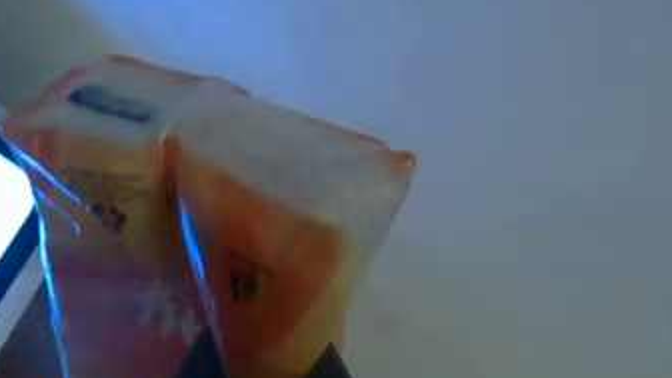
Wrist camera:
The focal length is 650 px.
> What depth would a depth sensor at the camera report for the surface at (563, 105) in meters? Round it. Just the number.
0.20
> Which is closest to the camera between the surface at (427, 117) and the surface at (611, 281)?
surface at (427, 117)
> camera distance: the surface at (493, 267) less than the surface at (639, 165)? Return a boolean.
false
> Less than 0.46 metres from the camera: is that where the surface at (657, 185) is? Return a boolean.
true
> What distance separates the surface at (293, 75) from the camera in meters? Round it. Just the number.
0.20
